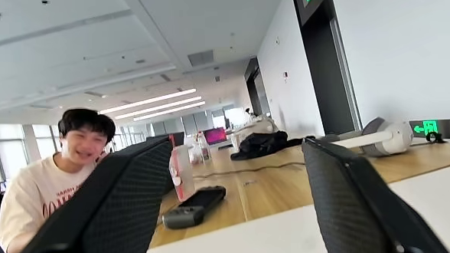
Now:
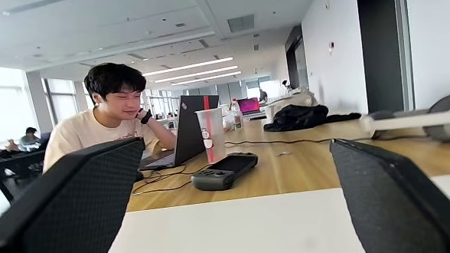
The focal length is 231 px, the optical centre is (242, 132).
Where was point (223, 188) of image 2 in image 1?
[193, 224]
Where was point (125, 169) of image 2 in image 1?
on the gripper
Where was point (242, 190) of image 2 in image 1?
[212, 223]
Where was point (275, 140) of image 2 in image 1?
[241, 169]
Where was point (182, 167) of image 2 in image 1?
hidden
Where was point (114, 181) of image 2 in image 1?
on the gripper
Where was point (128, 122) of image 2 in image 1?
[89, 166]
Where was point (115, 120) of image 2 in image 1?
[77, 165]
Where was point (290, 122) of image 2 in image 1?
[254, 149]
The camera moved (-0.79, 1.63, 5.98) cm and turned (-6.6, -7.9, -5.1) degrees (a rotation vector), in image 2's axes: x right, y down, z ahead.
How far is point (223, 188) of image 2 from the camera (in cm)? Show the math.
Same point in image 1: (193, 224)
Lens distortion: small
Without the rotation = (193, 224) rotated by (6.6, 7.9, 5.1) degrees = (220, 190)
Shift in x = 220 - 223 = -3 px, too small to triangulate
Depth ~ 47.7 cm
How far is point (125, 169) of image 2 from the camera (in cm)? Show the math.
Same point in image 1: it moves with the camera, so can't triangulate
Depth ~ 8.2 cm
